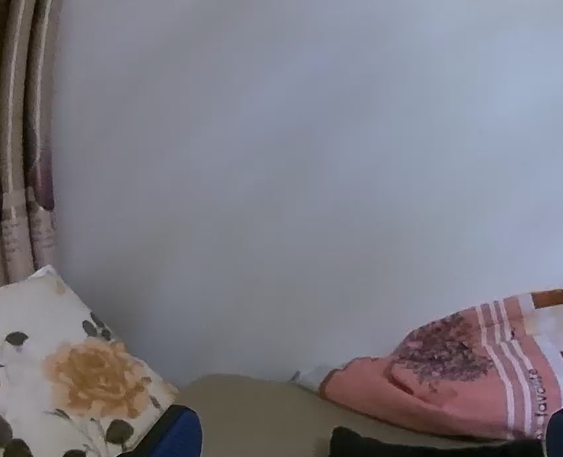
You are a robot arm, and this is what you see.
So how far away from us is point x=222, y=389 in this picture in cm?
Estimated at 61.5 cm.
Measured from the camera, is point x=332, y=426 farther than point x=251, y=199?
No.
What's the distance to point x=75, y=108 from the camera position in cm?
Its depth is about 82.6 cm.
Is point x=487, y=433 more in the foreground than point x=231, y=236?
Yes.
How far is point x=487, y=433 to point x=332, y=426 in cm?
Roughly 20.7 cm.
At what distance from the camera does point x=236, y=145 appear in cm?
The depth is 70.4 cm.
